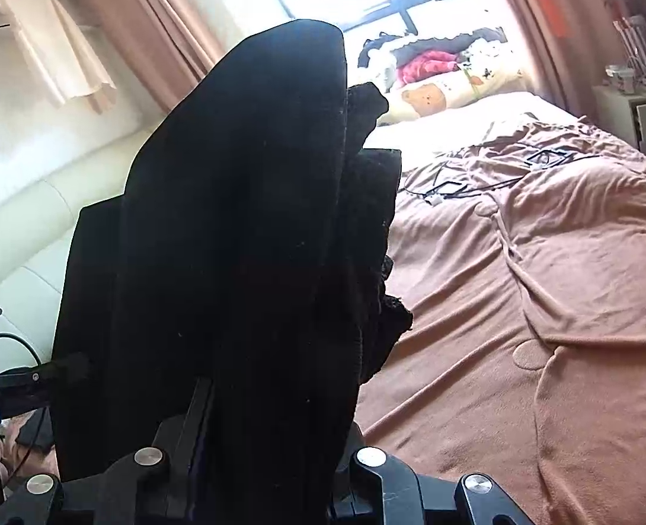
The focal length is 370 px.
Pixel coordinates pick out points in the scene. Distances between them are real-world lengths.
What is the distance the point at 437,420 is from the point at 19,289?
126.7cm

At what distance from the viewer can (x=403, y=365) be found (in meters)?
0.344

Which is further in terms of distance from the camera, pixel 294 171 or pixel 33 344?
pixel 33 344

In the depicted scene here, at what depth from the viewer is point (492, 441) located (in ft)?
0.740

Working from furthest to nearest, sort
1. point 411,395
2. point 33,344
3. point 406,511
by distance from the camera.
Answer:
1. point 33,344
2. point 411,395
3. point 406,511

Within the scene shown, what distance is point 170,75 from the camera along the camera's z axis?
1466 mm

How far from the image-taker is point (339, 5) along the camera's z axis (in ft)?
6.360

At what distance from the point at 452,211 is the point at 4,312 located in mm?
1245

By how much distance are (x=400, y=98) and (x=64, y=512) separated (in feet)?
5.319

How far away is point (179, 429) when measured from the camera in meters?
0.080

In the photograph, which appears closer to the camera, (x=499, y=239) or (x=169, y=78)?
(x=499, y=239)

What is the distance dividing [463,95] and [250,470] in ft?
5.138

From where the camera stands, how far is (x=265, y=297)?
0.297 feet

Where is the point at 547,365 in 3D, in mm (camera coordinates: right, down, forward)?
(189, 77, 259)

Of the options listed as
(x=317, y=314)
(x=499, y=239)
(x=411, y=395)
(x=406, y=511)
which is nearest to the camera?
(x=406, y=511)

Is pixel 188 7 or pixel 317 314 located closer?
pixel 317 314

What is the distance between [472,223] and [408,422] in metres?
0.311

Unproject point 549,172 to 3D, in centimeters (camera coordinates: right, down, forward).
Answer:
(35.8, -14.6, 49.4)

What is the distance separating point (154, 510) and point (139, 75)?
1910mm

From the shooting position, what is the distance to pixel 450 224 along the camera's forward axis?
51.3 centimetres

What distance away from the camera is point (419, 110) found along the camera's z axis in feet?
4.640

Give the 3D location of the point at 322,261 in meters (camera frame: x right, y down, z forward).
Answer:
(0.000, 0.000, 0.092)

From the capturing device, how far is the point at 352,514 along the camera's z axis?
6.6 centimetres
